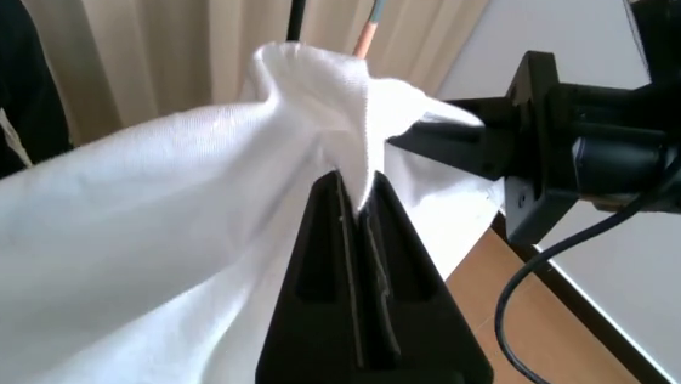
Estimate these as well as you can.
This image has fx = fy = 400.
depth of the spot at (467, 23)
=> about 1.34 meters
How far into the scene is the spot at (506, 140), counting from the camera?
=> about 0.22 meters
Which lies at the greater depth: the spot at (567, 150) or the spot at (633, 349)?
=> the spot at (633, 349)
